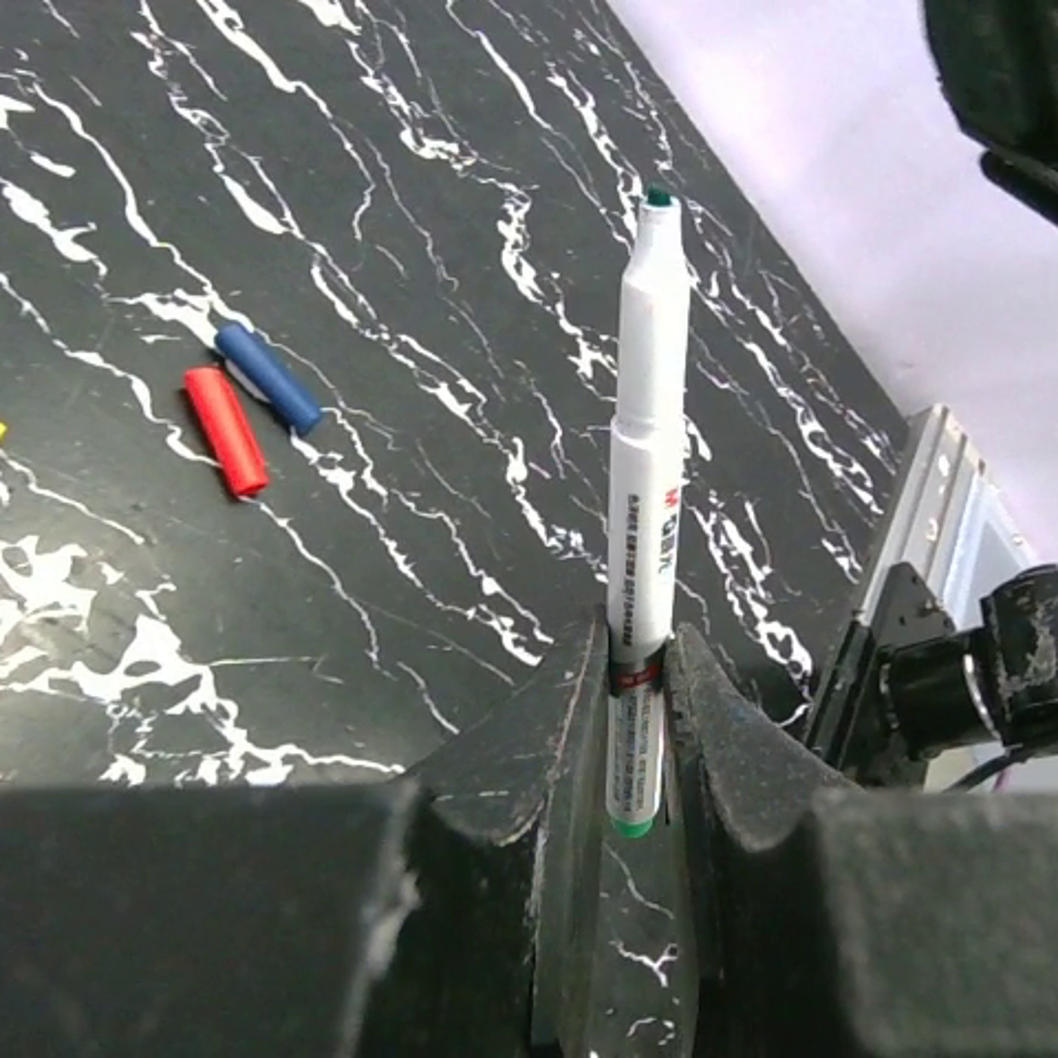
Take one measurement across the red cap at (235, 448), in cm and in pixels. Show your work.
Real size ≈ 4.4 cm
Edge pixels: (200, 368), (255, 493)
Size in pixels = sqrt((255 - 200)^2 + (493 - 368)^2) = 137 px
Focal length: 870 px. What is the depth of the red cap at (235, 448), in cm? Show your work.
Depth = focal length * real size / size in pixels = 870 * 4.4 / 137 = 27.9 cm
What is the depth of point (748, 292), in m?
0.56
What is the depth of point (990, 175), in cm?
15.8
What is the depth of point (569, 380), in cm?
40.9
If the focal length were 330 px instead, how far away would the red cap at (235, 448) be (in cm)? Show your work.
Depth = focal length * real size / size in pixels = 330 * 4.4 / 137 = 10.6 cm
